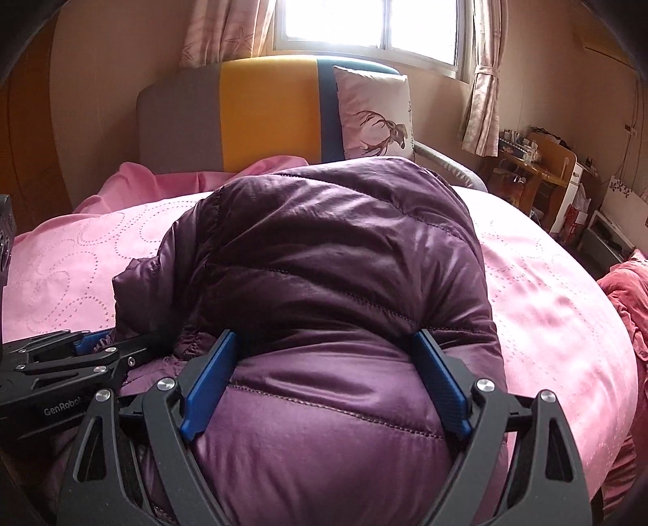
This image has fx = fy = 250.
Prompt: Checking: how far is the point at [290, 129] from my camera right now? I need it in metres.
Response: about 0.792 metres

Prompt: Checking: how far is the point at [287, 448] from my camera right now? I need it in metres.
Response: about 0.061 metres

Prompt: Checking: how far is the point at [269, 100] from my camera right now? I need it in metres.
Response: about 0.721 metres

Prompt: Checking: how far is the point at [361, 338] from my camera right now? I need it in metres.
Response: about 0.099 metres

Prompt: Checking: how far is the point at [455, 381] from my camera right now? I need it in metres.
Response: about 0.068 metres

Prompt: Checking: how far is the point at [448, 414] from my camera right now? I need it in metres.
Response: about 0.063 metres

